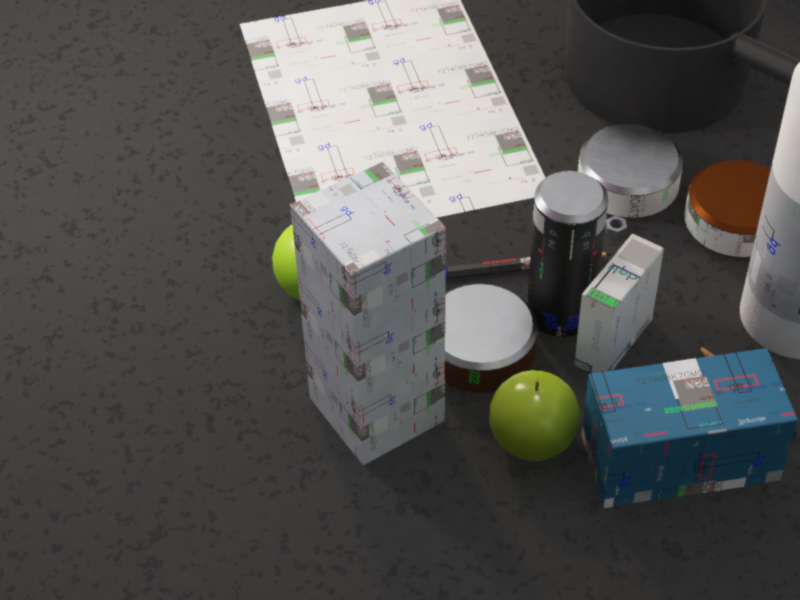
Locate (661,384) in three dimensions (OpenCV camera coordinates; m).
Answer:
(0.181, 0.058, 1.048)

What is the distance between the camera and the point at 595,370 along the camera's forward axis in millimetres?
1142

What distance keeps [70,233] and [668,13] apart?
592 millimetres

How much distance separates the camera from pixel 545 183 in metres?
1.094

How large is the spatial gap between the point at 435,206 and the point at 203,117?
0.235 meters

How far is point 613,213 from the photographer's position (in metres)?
1.251

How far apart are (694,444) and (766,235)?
17.4 cm

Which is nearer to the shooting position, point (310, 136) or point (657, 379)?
point (657, 379)

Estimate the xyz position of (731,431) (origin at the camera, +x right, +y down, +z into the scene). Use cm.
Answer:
(22.4, 8.9, 102.2)

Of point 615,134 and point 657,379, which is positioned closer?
point 657,379

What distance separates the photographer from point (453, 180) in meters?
1.289

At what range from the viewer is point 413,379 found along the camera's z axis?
1.060 metres

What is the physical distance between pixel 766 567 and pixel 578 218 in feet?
0.896

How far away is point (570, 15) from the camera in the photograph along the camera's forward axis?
1313 millimetres

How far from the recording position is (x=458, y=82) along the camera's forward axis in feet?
4.503

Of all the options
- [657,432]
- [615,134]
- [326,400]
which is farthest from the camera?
[615,134]

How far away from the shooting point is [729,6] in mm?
1375
